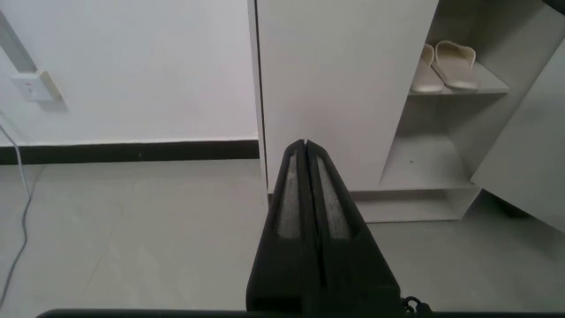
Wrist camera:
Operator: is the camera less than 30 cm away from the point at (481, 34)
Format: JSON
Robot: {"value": false}
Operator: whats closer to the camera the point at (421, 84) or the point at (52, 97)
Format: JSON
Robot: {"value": "point at (421, 84)"}
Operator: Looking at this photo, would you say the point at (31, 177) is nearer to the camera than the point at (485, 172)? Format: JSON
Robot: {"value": false}
